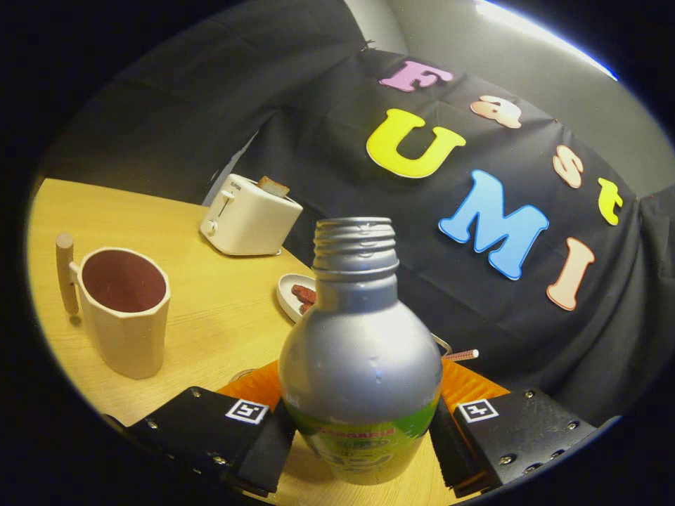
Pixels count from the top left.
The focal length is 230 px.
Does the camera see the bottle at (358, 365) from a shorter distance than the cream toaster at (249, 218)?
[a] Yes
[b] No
a

